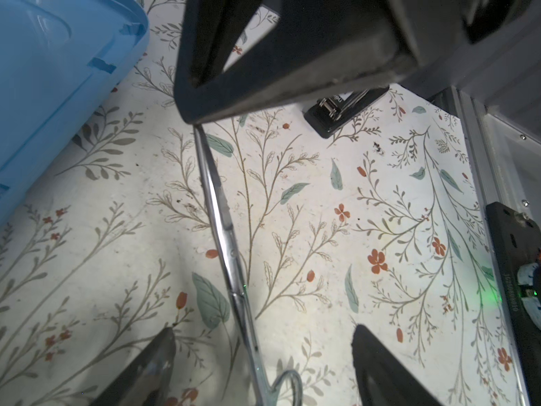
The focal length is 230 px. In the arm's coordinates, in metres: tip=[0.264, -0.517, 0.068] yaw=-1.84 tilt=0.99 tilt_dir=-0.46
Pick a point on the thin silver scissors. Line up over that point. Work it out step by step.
Thin silver scissors: at (266, 392)
Spot straight below the gripper: (237, 341)
Offset right in the picture ≈ 0.018 m
Offset up in the picture ≈ -0.024 m
Picture right, in the arm's axes = (cos(yaw), sin(yaw)) = (cos(-1.84), sin(-1.84)) = (-0.266, -0.964)
Picture up, in the arm's axes = (-sin(yaw), cos(yaw)) = (0.964, -0.266)
Move = offset right · picture right + offset up · picture up = 0.018 · (-0.266, -0.964) + (-0.024) · (0.964, -0.266) = (-0.028, -0.011) m
Target = tip + move = (0.264, -0.517) + (-0.028, -0.011) = (0.236, -0.528) m
Distance to move = √((-0.028)² + (-0.011)²) = 0.030 m
Lined up to begin with (within 0.02 m)? 0.030 ≥ 0.02, so no
